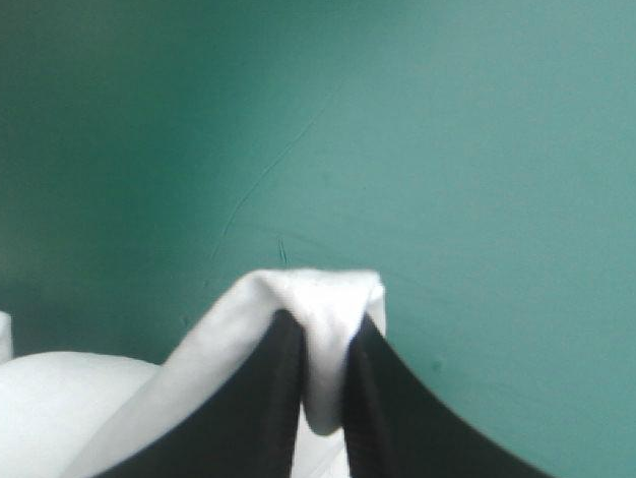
(1) Guess how far the point at column 326, row 380 is from the lens. No need to be exact. Say it as you would aloud.
Solution: ten centimetres
(2) Estimate how far from the lens the point at column 251, row 181 is. No need to be exact. Say it as you would aloud.
Solution: twenty-one centimetres
(3) how far away is the point at column 11, row 46 from the camera in this shot
No need to be exact. Say it as you would aloud.
Solution: twenty-two centimetres
(4) distance camera the point at column 630, row 68
No need to be exact. Say it as you would aloud.
Solution: twenty-two centimetres
(5) How far does the camera sit from the point at column 301, row 118? No need to be exact. Say it as you would aloud.
Solution: twenty-one centimetres
(6) distance from camera to the point at column 510, row 194? No need to be exact. Say it as you would aloud.
Solution: twenty-one centimetres
